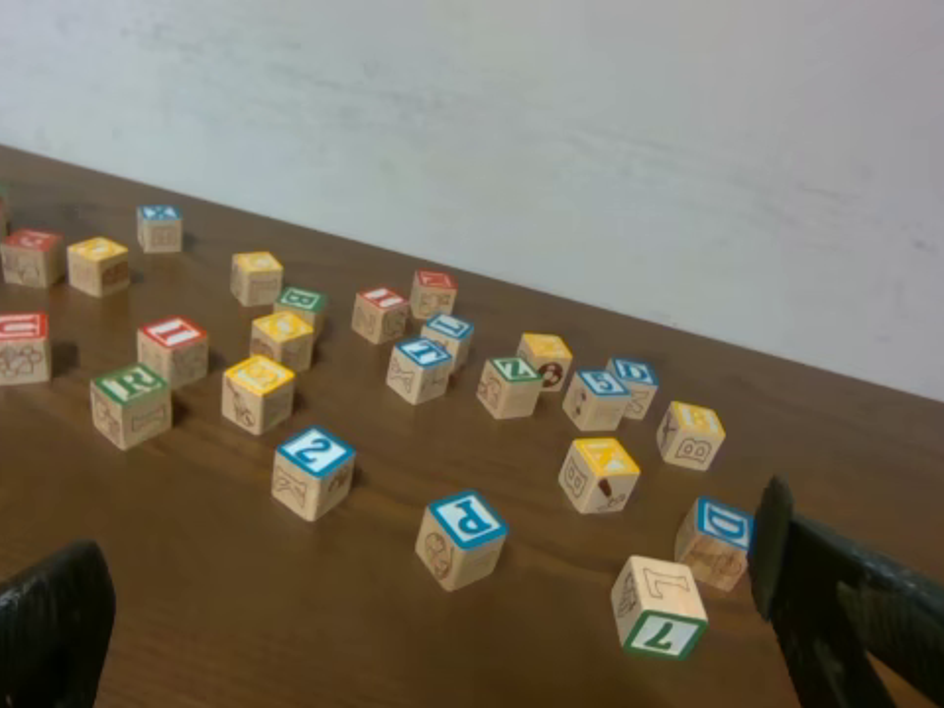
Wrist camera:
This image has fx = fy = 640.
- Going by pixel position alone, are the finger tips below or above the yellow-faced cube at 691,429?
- below
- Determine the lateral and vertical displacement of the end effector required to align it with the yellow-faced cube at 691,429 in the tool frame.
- right 17.1 cm; down 14.4 cm
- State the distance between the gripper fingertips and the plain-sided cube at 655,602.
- about 22.5 cm
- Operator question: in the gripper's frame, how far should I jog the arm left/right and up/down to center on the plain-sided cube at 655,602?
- right 10.2 cm; down 14.5 cm
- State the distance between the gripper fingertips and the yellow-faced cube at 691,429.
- about 35.8 cm
